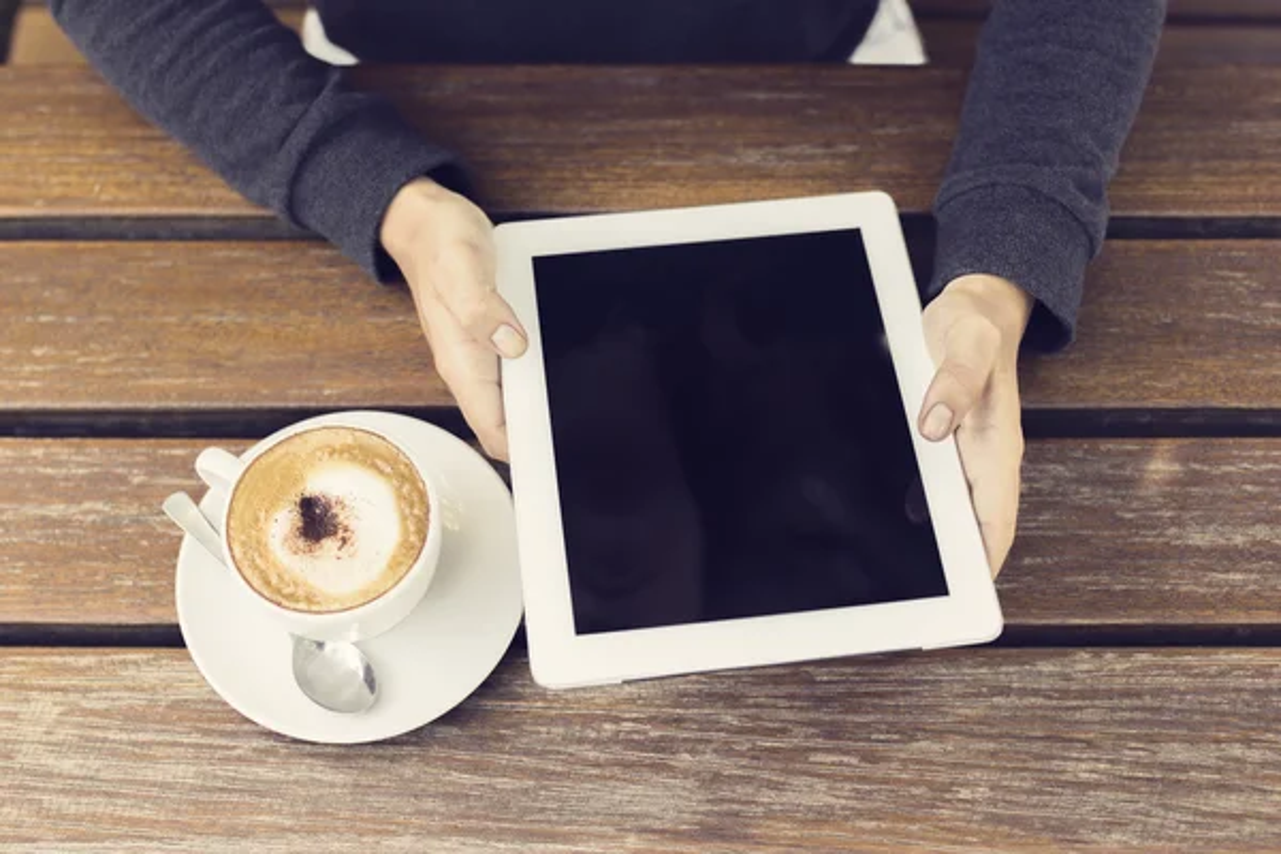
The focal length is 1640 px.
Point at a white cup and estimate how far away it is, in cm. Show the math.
Pixel: (336, 620)
Edges: (201, 453), (410, 611)
Size in the image = sqrt((410 - 201)^2 + (611 - 453)^2) = 262 px
Actual size ≈ 11.0 cm
Distance from the camera = focal length * actual size / size in the image = 1640 * 11.0 / 262 = 68.9 cm
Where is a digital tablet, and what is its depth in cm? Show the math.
Pixel: (729, 445)
Edges: (601, 218), (852, 654)
Size in the image = sqrt((852 - 601)^2 + (654 - 218)^2) = 503 px
Actual size ≈ 21.7 cm
Distance from the camera = focal length * actual size / size in the image = 1640 * 21.7 / 503 = 70.8 cm
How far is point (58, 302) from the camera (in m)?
0.795
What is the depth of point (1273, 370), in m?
0.785
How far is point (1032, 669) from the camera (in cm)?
71.7
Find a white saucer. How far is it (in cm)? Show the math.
Pixel: (402, 652)
Edges: (214, 686), (513, 541)
Size in the image = sqrt((513 - 214)^2 + (686 - 541)^2) = 332 px
Actual size ≈ 14.4 cm
Distance from the camera = focal length * actual size / size in the image = 1640 * 14.4 / 332 = 71.1 cm
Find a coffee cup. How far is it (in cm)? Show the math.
Pixel: (327, 528)
Edges: (199, 455), (430, 583)
Size in the image = sqrt((430 - 199)^2 + (583 - 455)^2) = 264 px
Actual size ≈ 11.3 cm
Distance from the camera = focal length * actual size / size in the image = 1640 * 11.3 / 264 = 70.2 cm
